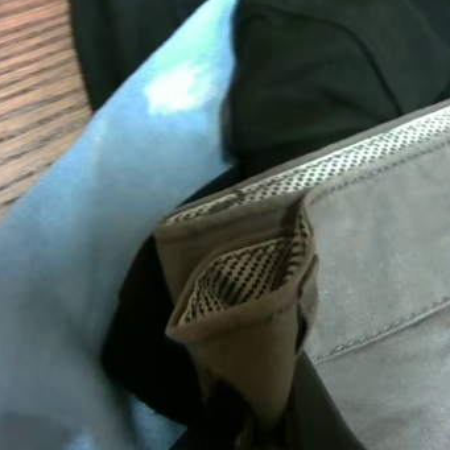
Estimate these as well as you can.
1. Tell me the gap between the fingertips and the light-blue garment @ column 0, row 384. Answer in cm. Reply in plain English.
The distance separating the light-blue garment @ column 0, row 384 from the fingertips is 5.6 cm.
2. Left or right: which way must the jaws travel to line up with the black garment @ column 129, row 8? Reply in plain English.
Relative to the gripper, the black garment @ column 129, row 8 is on the left.
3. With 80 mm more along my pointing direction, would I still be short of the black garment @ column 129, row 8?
no
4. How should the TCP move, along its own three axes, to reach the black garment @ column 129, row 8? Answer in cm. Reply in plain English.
Using the gripper's own axes, the move from the fingertips to the black garment @ column 129, row 8 is 3.4 cm to the left, 7.3 cm up and 4.5 cm forward.
